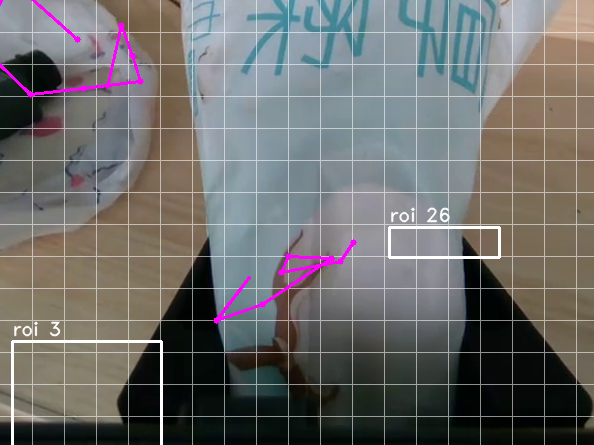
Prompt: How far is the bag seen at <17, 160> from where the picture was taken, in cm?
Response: 25.6 centimetres

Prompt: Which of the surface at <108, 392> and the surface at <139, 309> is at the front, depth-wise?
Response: The surface at <108, 392>

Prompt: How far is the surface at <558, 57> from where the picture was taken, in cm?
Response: 36.3 centimetres

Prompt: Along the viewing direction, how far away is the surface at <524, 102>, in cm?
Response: 31.1 centimetres

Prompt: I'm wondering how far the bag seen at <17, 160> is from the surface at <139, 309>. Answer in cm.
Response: 15.1 centimetres

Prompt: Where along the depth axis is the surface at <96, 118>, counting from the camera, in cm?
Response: 28.7 centimetres

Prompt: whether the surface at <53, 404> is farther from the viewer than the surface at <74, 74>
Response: No

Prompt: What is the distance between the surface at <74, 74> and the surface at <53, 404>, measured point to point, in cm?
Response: 27.0 centimetres

